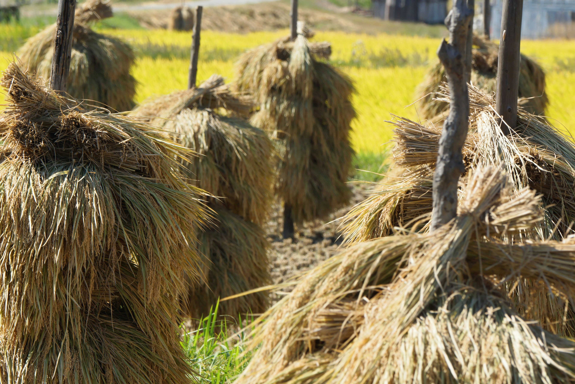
How far away does the wooden stake at (195, 48) sit from the point where this was shot? In m, please. Number only. -> 4.66
Estimate the distance between the camera and the rice straw bundle at (230, 187). In m, please. Number only. -> 4.52
Compute the depth of the surface at (316, 280) in camera coordinates. In m, please. Number only. -> 2.78
How far away from the viewer does the surface at (406, 269) sit? In m, please. Number only. -> 2.72
How far does the surface at (98, 187) lie from the point of view of this shot? In m, please. Number only. -> 3.10
Could you estimate how far the surface at (375, 273) is from the camera? In m, please. Number only. -> 2.77
Kindly provide the distance between the rice straw bundle at (230, 187) and the wooden stake at (195, 48). In m, please. Number only. -> 0.89
